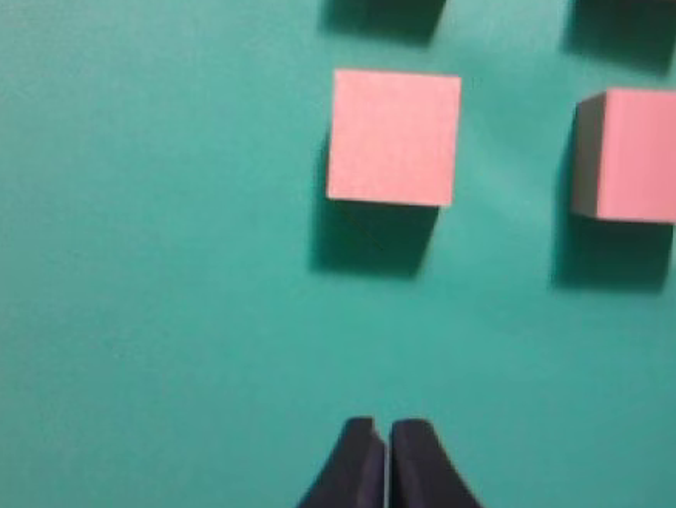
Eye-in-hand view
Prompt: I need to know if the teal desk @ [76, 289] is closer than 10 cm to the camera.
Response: no

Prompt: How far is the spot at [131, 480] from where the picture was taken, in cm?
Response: It's 22.9 cm away.

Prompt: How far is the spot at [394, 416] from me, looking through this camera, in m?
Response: About 0.220 m from the camera.

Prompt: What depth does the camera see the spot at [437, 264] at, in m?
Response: Close to 0.214 m.

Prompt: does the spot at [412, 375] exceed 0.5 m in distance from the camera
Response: no

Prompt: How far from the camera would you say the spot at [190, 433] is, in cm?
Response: The spot at [190, 433] sits about 22.6 cm away.

